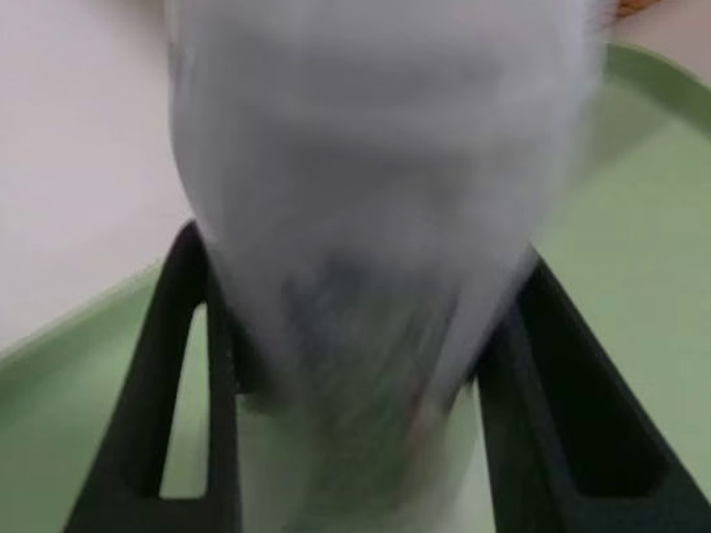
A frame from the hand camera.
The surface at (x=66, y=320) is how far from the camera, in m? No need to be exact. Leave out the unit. 0.18
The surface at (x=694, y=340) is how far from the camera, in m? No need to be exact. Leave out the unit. 0.22
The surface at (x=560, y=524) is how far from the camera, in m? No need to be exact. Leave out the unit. 0.08
